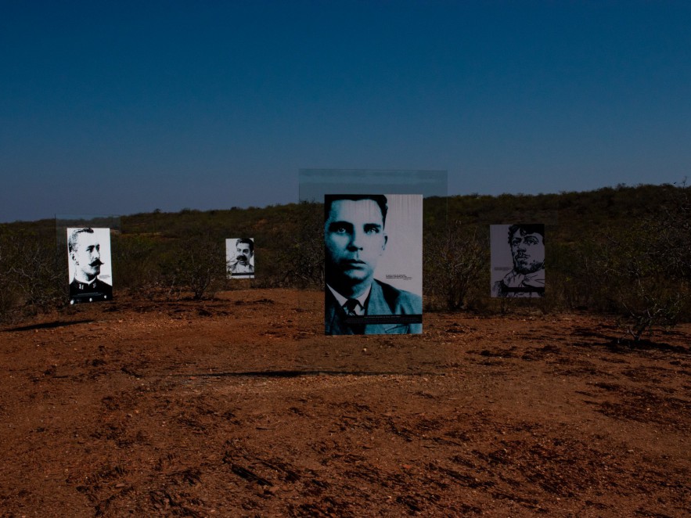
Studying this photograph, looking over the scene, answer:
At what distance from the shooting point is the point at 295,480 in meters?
3.86

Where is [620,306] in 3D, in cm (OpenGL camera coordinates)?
(564, -97, -1219)

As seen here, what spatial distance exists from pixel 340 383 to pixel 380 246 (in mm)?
1539

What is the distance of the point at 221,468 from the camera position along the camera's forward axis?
4022 millimetres

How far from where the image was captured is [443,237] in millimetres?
8791

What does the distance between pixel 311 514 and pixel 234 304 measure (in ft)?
34.4

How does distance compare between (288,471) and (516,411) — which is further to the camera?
(516,411)

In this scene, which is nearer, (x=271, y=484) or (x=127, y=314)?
(x=271, y=484)

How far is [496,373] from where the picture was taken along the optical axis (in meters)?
6.92

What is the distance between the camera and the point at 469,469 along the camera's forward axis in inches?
162

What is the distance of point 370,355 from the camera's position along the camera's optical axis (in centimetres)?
754

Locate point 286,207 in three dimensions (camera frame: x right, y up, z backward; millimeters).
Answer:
(-5627, 4842, -55549)

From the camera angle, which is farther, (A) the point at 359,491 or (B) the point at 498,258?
(B) the point at 498,258

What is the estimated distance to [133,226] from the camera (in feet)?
168

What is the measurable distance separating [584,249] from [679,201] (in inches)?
141

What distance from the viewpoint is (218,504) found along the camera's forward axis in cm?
351

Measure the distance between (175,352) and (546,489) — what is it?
216 inches

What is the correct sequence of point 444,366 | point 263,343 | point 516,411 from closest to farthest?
1. point 516,411
2. point 444,366
3. point 263,343

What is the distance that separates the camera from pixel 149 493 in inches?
144

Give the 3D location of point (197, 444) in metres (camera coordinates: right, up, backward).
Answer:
(-1.12, -1.41, -4.44)

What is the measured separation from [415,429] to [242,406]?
162 centimetres

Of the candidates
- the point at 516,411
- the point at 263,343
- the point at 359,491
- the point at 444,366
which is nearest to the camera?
the point at 359,491

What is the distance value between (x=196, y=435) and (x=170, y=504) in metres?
1.15
